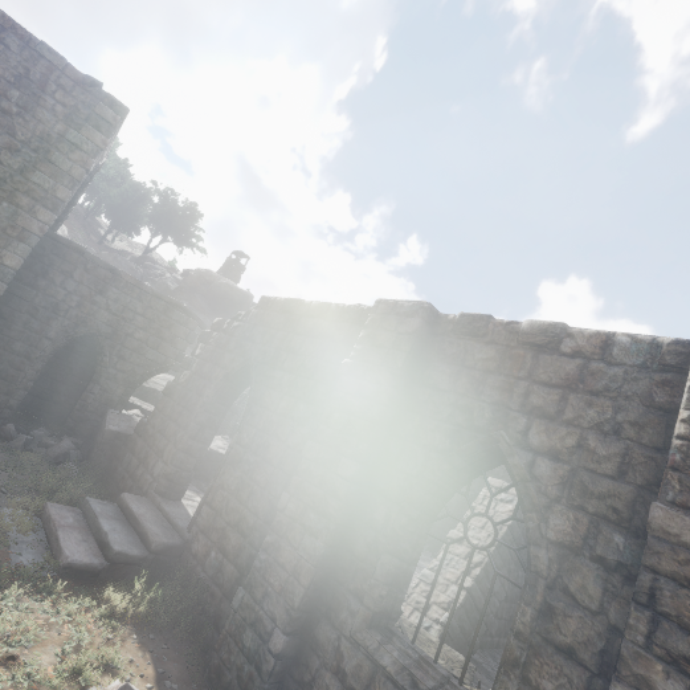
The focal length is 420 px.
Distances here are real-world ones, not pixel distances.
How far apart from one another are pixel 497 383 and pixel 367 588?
11.5 ft

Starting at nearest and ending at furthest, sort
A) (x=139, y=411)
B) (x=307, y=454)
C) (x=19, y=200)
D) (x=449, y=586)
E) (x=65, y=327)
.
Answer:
(x=307, y=454) → (x=449, y=586) → (x=19, y=200) → (x=65, y=327) → (x=139, y=411)

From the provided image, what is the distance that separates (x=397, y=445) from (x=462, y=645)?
20.7 ft

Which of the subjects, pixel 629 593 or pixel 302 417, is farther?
pixel 302 417

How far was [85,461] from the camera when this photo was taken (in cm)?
1287

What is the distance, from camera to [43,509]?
29.9ft

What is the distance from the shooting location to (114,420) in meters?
13.4

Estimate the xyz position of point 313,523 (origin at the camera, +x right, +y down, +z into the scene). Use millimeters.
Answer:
(-529, 2867, 6931)

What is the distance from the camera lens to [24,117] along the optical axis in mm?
11692

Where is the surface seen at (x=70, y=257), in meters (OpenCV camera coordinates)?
(-9.14, -2.92, 13.65)

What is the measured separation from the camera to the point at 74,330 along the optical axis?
1393cm

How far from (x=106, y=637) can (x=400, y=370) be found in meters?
6.26

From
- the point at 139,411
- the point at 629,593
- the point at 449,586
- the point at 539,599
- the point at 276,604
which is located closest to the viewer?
the point at 629,593

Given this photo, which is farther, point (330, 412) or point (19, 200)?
point (19, 200)

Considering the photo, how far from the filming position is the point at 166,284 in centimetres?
3820

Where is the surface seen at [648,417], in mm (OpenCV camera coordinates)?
(3508, 836, 5097)

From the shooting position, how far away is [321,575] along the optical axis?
21.8 ft

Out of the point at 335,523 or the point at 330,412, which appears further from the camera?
the point at 330,412

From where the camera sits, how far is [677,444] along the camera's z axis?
452 cm

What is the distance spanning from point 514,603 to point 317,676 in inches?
359

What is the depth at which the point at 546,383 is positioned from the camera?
5995 mm

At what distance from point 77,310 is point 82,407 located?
3.31m

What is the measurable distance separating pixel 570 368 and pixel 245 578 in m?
6.49
